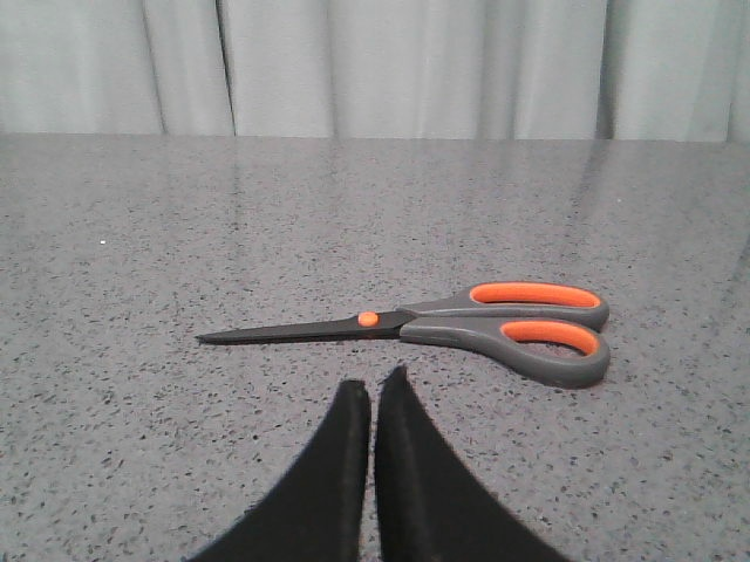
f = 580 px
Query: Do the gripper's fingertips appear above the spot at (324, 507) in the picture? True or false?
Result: True.
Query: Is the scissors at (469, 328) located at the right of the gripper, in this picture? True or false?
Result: True.
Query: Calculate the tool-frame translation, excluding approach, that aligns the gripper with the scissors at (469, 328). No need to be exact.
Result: Right: 5 centimeters and down: 5 centimeters.
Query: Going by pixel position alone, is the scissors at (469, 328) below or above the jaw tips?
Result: Above.
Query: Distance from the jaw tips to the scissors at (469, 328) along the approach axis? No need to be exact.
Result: 15 centimeters.
